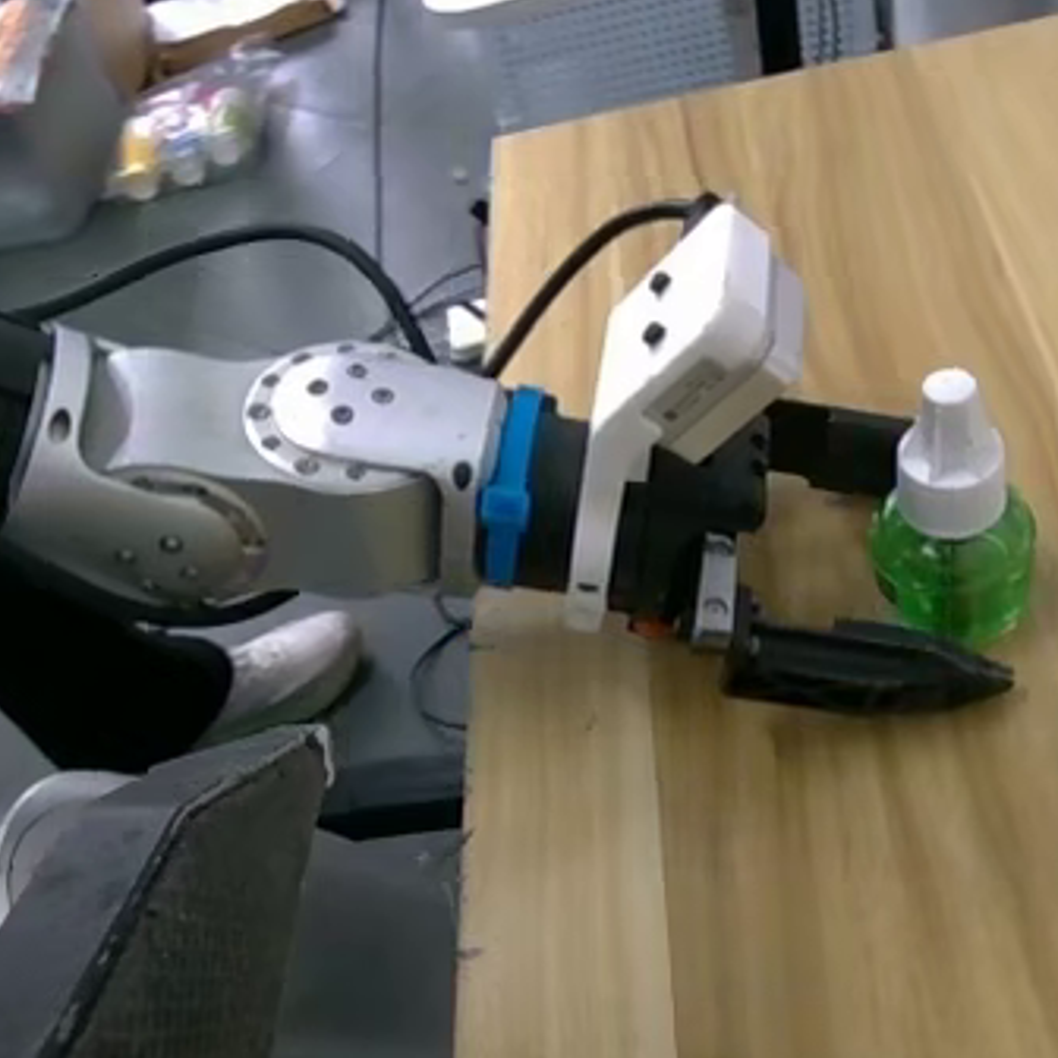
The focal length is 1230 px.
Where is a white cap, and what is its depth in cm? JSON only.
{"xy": [949, 455], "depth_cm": 34.5}
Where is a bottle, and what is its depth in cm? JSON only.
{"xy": [955, 533], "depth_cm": 35.6}
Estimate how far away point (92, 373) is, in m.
0.308
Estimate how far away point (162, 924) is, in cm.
7.2
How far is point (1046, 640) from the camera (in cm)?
36.7
